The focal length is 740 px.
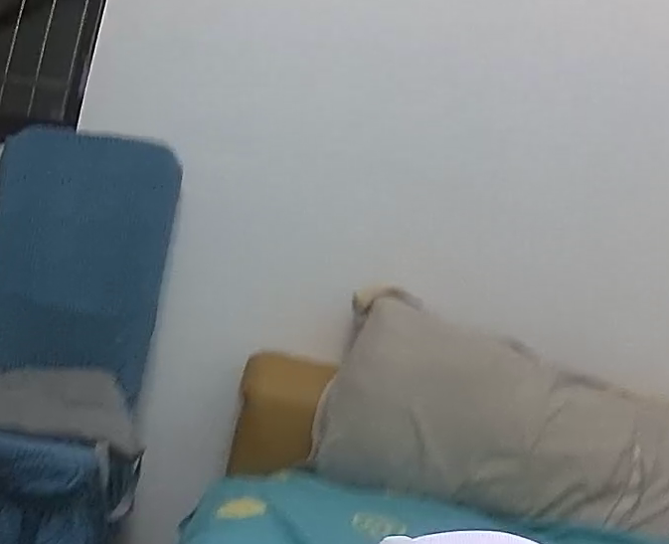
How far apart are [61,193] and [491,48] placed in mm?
881

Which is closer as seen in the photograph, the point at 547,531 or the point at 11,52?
the point at 547,531

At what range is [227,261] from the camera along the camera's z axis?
4.512ft

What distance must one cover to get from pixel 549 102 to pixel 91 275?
3.099ft

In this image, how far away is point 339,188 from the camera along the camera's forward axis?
1.39 m

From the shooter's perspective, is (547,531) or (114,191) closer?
(547,531)

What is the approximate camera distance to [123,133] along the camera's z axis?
1389 mm

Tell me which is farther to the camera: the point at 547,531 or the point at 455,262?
the point at 455,262

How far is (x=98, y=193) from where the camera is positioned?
1333 mm

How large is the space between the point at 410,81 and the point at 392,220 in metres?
0.28

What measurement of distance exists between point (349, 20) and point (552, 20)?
418 millimetres

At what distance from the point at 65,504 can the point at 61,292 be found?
19.32 inches

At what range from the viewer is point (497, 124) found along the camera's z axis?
1404 millimetres

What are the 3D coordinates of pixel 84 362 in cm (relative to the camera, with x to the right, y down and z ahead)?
(-45.3, 16.2, 129.4)

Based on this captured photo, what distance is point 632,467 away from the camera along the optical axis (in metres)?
1.14

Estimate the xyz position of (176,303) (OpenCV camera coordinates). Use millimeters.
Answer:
(-295, 59, 1370)

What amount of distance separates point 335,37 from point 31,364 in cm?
85.3

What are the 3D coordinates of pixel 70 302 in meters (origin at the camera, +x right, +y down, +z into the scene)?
(-0.482, 0.052, 1.301)

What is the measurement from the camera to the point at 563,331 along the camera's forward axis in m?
1.38

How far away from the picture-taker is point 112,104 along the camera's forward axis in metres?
1.39

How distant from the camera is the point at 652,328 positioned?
1391 millimetres
